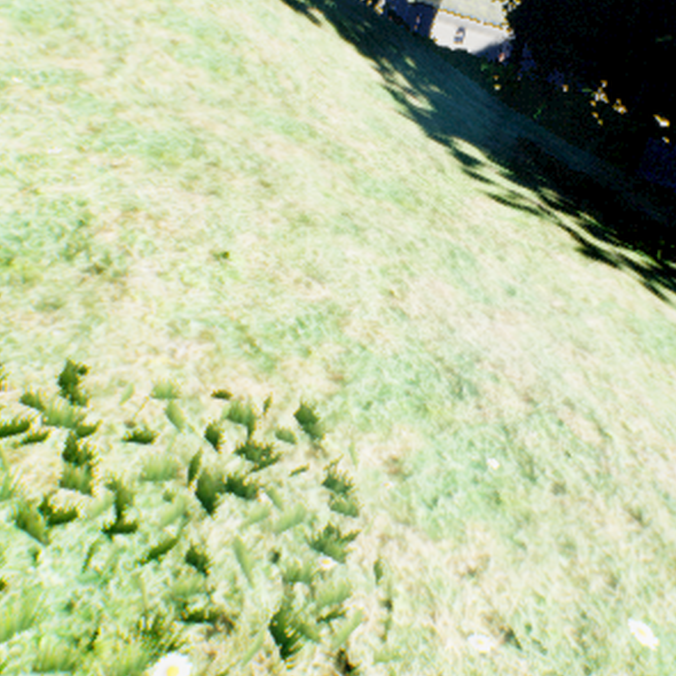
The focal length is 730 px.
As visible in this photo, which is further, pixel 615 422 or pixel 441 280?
pixel 441 280

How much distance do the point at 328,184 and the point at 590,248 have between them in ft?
6.77

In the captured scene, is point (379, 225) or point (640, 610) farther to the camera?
point (379, 225)

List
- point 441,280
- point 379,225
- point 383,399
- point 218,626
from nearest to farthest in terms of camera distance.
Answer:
point 218,626
point 383,399
point 441,280
point 379,225

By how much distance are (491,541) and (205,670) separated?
0.88 meters

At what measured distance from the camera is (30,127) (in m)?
3.60

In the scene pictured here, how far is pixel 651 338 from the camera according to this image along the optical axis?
4047 millimetres

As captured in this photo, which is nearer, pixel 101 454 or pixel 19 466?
pixel 19 466

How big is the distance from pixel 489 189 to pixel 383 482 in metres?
3.84

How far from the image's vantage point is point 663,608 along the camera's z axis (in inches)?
85.9

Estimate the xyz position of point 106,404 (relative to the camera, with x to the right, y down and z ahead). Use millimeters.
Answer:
(-622, 162, 2274)

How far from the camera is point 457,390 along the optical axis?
290cm

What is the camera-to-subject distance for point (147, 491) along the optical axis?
2.06 metres

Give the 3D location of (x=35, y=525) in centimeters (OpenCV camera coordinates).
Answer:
(-62, 38, 181)

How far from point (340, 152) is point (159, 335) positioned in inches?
106

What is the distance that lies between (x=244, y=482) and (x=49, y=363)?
72 cm

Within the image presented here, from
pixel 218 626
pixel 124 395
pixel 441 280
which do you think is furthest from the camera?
pixel 441 280

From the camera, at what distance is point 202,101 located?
476 cm

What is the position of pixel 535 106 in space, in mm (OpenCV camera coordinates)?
(7236, -8486, 25194)

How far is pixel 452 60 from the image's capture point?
30.2m

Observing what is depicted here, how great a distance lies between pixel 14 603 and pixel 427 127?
19.1ft

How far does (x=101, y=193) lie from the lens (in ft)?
10.7

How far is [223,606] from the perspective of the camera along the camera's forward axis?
1.85 metres
